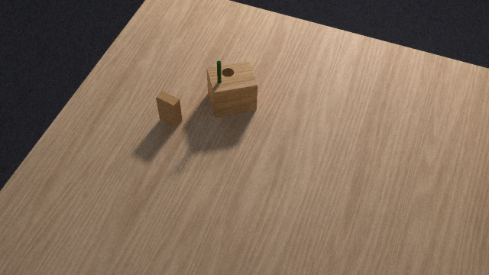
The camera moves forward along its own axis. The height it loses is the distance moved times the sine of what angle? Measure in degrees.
53

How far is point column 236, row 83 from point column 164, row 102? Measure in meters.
0.114

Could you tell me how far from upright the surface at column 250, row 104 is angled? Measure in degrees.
0

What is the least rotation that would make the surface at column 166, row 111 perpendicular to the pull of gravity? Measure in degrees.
90

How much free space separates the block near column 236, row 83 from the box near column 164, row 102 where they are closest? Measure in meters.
0.052

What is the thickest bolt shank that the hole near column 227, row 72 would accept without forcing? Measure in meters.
0.019

